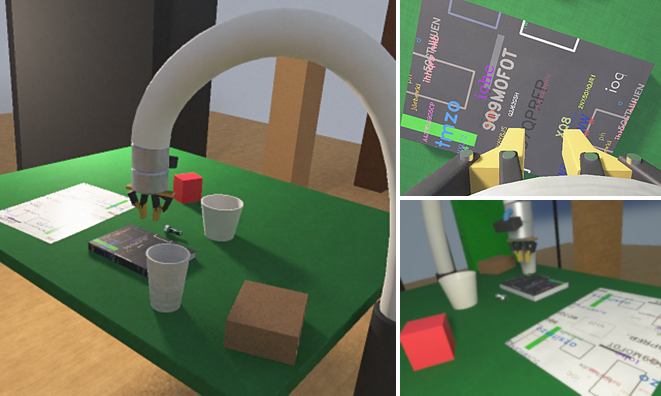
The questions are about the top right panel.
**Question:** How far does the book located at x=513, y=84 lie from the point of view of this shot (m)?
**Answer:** 0.155 metres

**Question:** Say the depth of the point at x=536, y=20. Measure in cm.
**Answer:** 15.6 centimetres

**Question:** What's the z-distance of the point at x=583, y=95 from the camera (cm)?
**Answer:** 15.8 centimetres

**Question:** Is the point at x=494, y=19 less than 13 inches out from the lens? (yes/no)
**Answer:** yes

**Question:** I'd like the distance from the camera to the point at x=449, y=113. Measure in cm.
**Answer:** 16.2 centimetres

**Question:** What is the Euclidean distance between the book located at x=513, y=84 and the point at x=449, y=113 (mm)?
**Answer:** 58 millimetres

